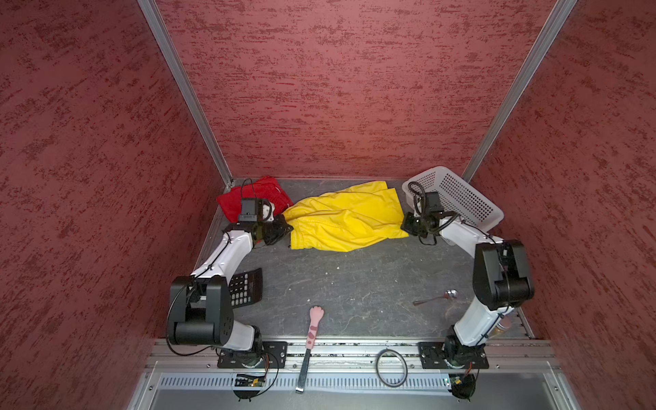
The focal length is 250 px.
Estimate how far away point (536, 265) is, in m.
0.82
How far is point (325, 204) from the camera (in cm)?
107.8
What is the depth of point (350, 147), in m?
1.12
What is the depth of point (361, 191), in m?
1.16
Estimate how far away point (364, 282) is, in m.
0.91
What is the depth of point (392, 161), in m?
1.19
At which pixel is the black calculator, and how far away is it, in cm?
(253, 287), 86.0 cm
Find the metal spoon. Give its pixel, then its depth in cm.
(450, 294), 85.4 cm
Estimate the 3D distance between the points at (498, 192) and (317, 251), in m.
0.79
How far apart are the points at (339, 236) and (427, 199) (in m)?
0.37
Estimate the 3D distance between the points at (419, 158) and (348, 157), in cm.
33.8
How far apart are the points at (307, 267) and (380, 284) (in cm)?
28.0
